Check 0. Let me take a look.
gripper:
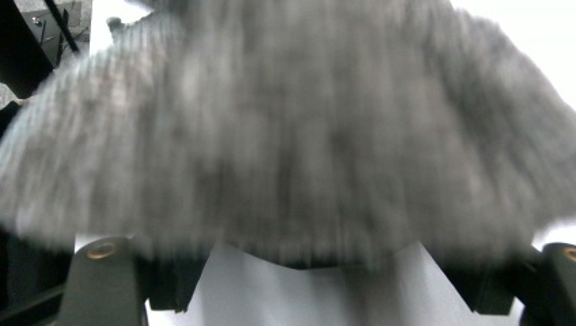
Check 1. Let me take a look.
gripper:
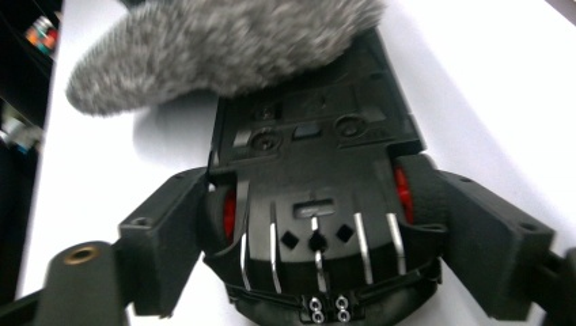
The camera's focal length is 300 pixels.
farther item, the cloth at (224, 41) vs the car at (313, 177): cloth
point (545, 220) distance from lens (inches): 4.1
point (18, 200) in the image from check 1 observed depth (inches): 9.6
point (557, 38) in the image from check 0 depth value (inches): 6.0
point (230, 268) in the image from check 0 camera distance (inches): 4.0
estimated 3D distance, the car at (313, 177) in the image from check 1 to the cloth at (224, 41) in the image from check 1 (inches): 2.3
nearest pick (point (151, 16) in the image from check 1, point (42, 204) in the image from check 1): point (151, 16) in the image from check 1
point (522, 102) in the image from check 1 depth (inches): 5.0
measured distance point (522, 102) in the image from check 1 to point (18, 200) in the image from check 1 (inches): 13.8
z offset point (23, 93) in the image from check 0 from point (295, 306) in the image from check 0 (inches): 10.9
